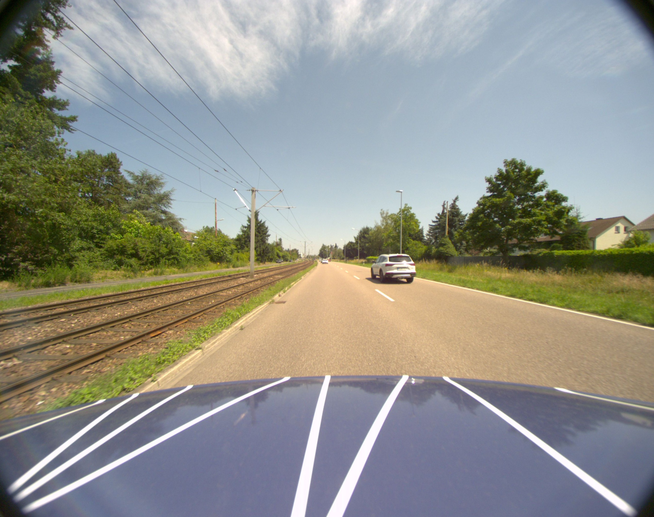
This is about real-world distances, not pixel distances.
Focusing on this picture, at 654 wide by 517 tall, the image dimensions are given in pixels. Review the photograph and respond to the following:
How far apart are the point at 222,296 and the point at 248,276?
10.2 metres

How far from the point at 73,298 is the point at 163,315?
16.4 ft

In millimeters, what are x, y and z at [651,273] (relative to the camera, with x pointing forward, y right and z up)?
(13159, 18523, -688)

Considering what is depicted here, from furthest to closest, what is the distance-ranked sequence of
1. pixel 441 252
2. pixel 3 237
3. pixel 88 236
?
pixel 441 252, pixel 88 236, pixel 3 237

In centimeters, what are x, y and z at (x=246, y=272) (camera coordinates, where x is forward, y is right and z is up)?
(2669, -951, -131)

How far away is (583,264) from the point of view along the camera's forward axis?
1663 centimetres

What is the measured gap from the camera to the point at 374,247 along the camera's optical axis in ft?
191

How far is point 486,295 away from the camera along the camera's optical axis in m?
9.96

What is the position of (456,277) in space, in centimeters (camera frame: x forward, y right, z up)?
(1733, 968, -121)

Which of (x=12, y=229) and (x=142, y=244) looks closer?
(x=12, y=229)

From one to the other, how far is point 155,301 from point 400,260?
11.2m

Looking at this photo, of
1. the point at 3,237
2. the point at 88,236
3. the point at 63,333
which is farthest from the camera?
the point at 88,236

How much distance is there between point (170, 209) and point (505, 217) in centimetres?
5134

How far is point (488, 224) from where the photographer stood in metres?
18.9

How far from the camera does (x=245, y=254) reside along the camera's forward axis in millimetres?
50104

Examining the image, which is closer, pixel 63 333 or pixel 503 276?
pixel 63 333

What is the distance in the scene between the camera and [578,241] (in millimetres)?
21224

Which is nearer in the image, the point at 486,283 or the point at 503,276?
the point at 486,283

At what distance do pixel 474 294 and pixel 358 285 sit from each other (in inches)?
241

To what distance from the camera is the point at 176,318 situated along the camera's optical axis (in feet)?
22.4

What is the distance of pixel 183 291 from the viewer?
11311mm

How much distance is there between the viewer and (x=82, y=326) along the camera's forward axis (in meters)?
5.83

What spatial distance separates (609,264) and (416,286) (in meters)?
13.9
